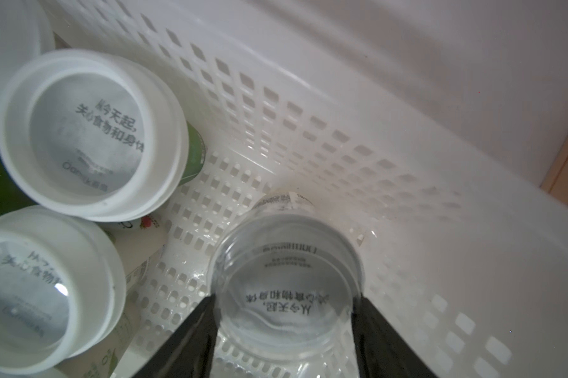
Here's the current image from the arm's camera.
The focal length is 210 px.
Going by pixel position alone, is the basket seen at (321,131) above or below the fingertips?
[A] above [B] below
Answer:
[A]
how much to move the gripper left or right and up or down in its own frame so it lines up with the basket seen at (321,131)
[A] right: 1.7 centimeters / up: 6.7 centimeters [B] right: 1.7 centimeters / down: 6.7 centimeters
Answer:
[A]
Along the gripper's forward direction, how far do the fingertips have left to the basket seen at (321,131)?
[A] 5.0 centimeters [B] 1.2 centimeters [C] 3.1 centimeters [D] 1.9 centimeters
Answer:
[C]
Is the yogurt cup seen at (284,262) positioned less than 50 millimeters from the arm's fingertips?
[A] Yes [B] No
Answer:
[A]
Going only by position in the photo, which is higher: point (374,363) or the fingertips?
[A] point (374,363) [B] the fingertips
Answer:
[B]
